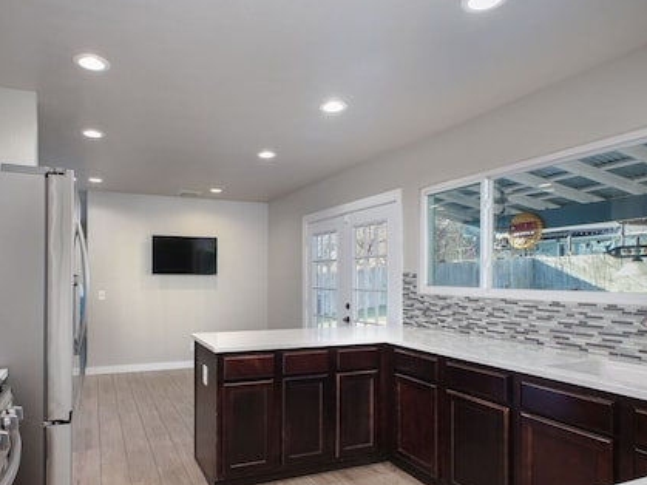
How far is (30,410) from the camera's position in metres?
1.77

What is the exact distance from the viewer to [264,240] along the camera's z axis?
6817mm

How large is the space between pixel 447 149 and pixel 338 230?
1686 millimetres

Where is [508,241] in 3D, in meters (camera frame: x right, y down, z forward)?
(1.28, 0.00, 3.25)

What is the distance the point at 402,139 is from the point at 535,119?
1.10 meters

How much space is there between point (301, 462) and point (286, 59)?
249 centimetres

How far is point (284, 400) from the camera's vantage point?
2.74m

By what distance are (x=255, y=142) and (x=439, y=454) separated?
2783 millimetres

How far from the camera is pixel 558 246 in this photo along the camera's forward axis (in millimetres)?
2920

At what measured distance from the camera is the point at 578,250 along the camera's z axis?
111 inches

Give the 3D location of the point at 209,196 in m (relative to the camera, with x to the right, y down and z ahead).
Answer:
(-1.72, -0.67, 6.26)

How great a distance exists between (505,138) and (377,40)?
138cm

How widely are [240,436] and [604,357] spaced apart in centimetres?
212

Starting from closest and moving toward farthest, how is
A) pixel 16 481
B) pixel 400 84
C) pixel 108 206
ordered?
pixel 16 481
pixel 400 84
pixel 108 206

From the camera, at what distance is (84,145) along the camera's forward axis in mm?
3687

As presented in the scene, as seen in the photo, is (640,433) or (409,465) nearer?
(640,433)

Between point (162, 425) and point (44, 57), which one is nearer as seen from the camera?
point (44, 57)

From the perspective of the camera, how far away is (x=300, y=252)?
19.0 ft

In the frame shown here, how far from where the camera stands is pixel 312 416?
2.83 meters

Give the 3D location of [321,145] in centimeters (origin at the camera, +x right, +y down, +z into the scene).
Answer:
(-4, -87, 399)

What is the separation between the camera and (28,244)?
1830 millimetres

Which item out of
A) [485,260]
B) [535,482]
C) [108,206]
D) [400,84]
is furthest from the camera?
[108,206]

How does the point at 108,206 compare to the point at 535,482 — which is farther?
the point at 108,206
